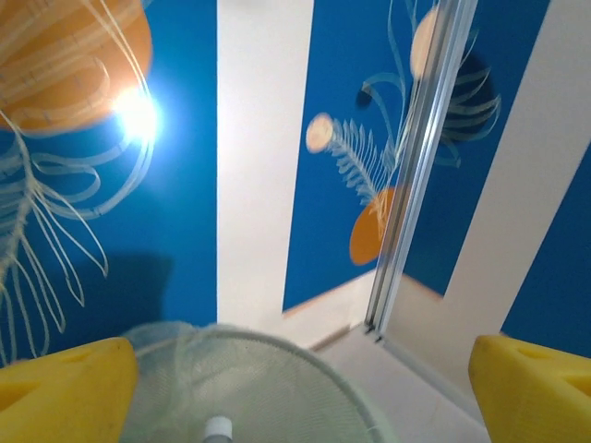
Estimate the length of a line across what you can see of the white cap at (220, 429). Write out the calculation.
Actual size ≈ 2.9 cm
Edges: (205, 429), (232, 429)
Size in the image = 232 - 205 = 27 px
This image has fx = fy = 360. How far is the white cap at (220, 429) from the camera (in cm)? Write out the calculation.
Distance from the camera = focal length * actual size / size in the image = 360 * 2.9 / 27 = 38.7 cm
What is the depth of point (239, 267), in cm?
51.3
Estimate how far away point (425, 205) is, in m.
0.693
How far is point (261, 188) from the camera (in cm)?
47.8
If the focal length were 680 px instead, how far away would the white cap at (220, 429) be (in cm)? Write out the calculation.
Distance from the camera = focal length * actual size / size in the image = 680 * 2.9 / 27 = 73.0 cm
